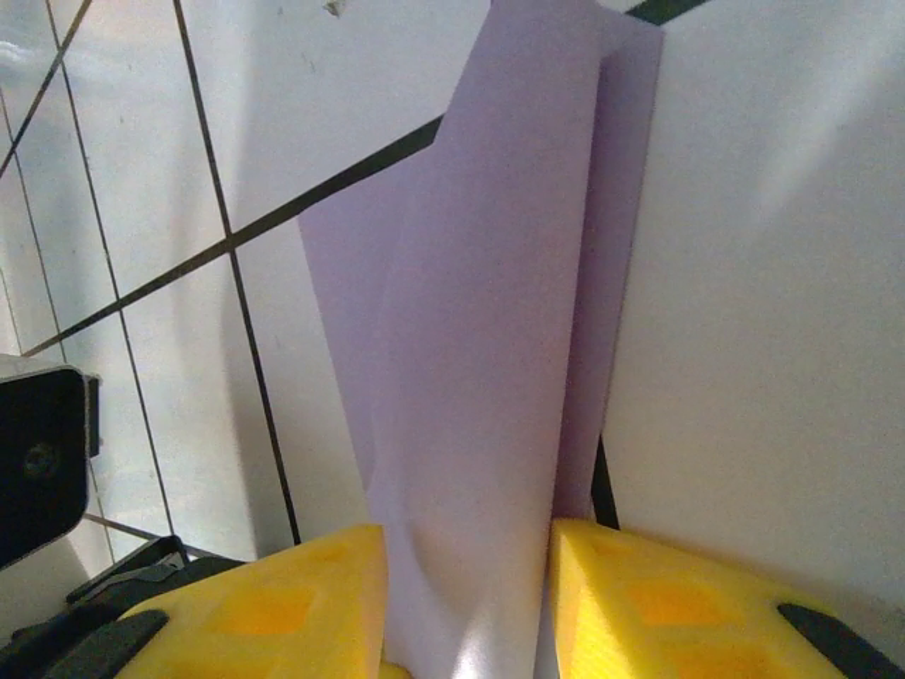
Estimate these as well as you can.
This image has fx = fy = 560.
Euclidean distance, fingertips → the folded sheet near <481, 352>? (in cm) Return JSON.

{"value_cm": 3.3}

